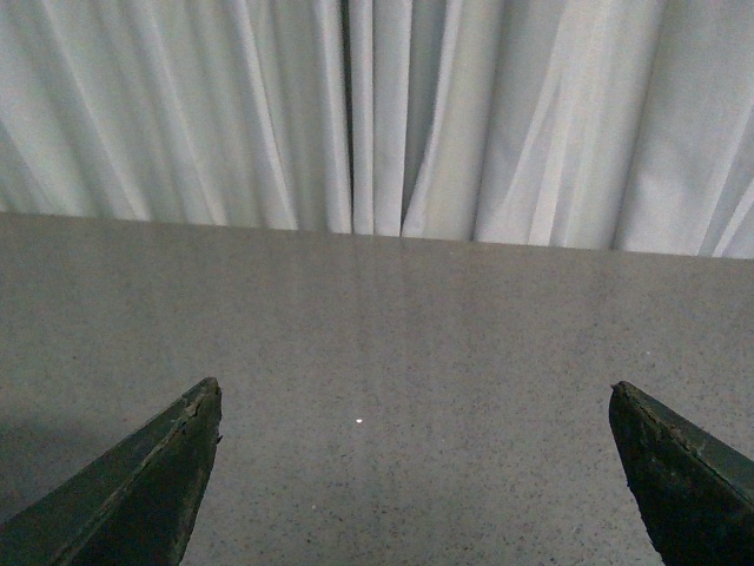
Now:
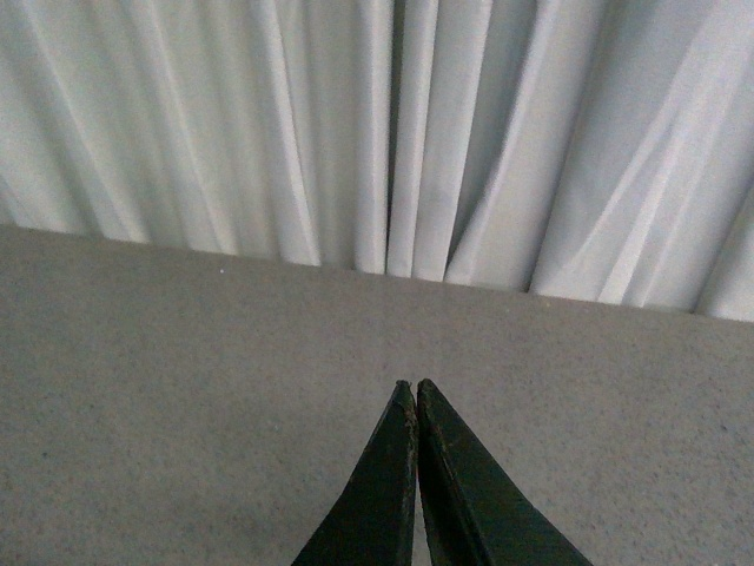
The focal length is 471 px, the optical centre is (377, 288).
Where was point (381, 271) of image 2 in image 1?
[348, 231]
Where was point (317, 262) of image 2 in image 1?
[295, 227]
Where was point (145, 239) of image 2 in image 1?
[149, 218]
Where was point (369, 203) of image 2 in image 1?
[333, 170]
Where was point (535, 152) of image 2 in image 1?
[462, 119]
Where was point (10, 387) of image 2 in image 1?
[44, 320]
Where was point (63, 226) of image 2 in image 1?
[79, 211]
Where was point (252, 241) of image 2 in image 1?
[240, 213]
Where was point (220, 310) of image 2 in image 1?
[213, 264]
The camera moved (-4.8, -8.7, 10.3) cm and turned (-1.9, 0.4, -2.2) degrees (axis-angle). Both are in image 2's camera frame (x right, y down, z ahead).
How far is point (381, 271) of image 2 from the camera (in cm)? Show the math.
Match in image 1: (348, 231)
Lens distortion: small
Corrected for the turn = (348, 231) rotated by (1.9, -0.4, 2.2) degrees = (347, 214)
Shift in y = 214 - 271 = -57 px
Pixels from centre = 214 - 288 = -74 px
Depth = (focal length * move down - pixels from centre * move ahead) / shift = (471 * (-8.7) - (-74) * 10.3) / (-57) = (-4097.7 - (-762.2)) / (-57) = -3335.5 / (-57) = 58.5 cm
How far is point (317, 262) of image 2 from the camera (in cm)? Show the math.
Match in image 1: (295, 227)
Lens distortion: small
Corrected for the turn = (295, 227) rotated by (1.9, -0.4, 2.2) degrees = (294, 208)
Shift in y = 208 - 262 = -54 px
Pixels from centre = 208 - 288 = -80 px
Depth = (focal length * move down - pixels from centre * move ahead) / shift = (471 * (-8.7) - (-80) * 10.3) / (-54) = (-4097.7 - (-824)) / (-54) = -3273.7 / (-54) = 60.6 cm
